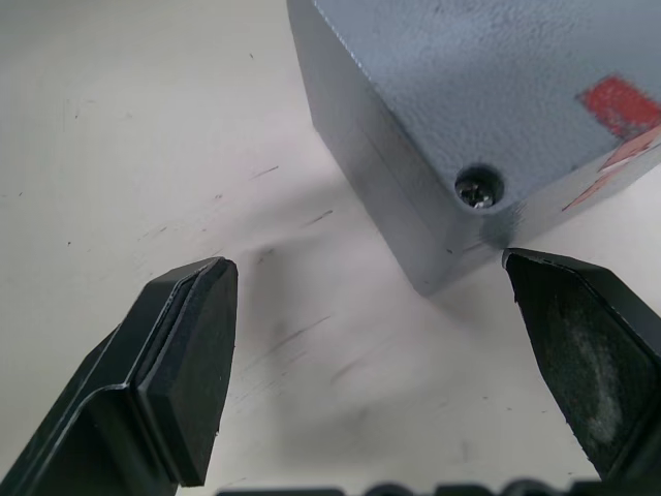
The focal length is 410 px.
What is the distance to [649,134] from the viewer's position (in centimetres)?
7.2

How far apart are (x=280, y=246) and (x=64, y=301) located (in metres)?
0.068

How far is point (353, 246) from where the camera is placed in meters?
0.124

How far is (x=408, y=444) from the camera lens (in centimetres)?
10.5

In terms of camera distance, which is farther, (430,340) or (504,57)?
(430,340)

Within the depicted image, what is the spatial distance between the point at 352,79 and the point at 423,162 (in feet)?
0.082

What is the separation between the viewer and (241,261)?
0.408ft

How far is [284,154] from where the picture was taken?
13.6cm

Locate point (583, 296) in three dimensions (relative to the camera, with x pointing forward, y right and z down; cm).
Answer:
(7.2, 4.6, 0.9)

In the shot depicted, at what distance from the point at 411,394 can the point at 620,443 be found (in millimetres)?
52

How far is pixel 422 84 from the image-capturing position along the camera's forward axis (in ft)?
0.238

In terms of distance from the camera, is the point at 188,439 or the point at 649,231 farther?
the point at 649,231

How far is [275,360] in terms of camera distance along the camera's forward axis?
114 mm

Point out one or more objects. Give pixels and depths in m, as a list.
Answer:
- lid (486,72): 0.074 m

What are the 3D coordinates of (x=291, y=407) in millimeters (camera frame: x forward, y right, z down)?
(110, -10, 44)

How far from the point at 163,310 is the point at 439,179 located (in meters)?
0.051

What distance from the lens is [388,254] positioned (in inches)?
4.81
